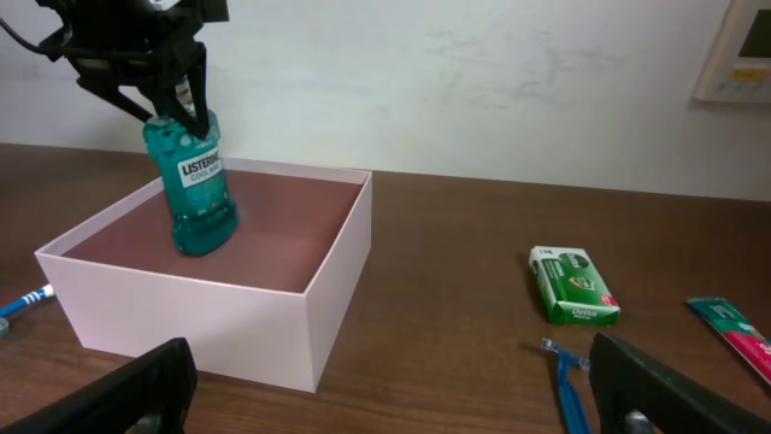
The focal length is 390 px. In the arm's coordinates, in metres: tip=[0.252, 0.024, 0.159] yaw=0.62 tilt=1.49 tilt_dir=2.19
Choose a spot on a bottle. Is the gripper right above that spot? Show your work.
Bottle: at (192, 181)
Spot straight below the gripper: below the picture
Gap right in the picture ≈ -0.175 m
Gap up in the picture ≈ 0.263 m
Picture right, in the arm's axes = (cos(yaw), sin(yaw)) = (cos(0.62), sin(0.62)) = (0.814, 0.581)
Picture up, in the arm's axes = (-sin(yaw), cos(yaw)) = (-0.581, 0.814)
Move = gap right * picture right + gap up * picture up = -0.175 * (0.814, 0.581) + 0.263 * (-0.581, 0.814) = (-0.295, 0.112) m
Goal = tip + move = (0.252, 0.024) + (-0.295, 0.112) = (-0.043, 0.136) m
Distance to move = sqrt((-0.295)^2 + 0.112^2) = 0.316 m
Lined up (within 0.02 m)? 0.316 >= 0.02, so no
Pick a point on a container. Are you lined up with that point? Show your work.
Container: at (241, 306)
Spot straight below the gripper: below the picture
Gap right in the picture ≈ -0.086 m
Gap up in the picture ≈ 0.122 m
Picture right, in the arm's axes = (cos(yaw), sin(yaw)) = (cos(0.62), sin(0.62)) = (0.814, 0.581)
Picture up, in the arm's axes = (-sin(yaw), cos(yaw)) = (-0.581, 0.814)
Move = gap right * picture right + gap up * picture up = -0.086 * (0.814, 0.581) + 0.122 * (-0.581, 0.814) = (-0.141, 0.049) m
Goal = tip + move = (0.252, 0.024) + (-0.141, 0.049) = (0.111, 0.073) m
Distance to move = sqrt((-0.141)^2 + 0.049^2) = 0.149 m
Lined up (within 0.02 m)? 0.149 >= 0.02, so no
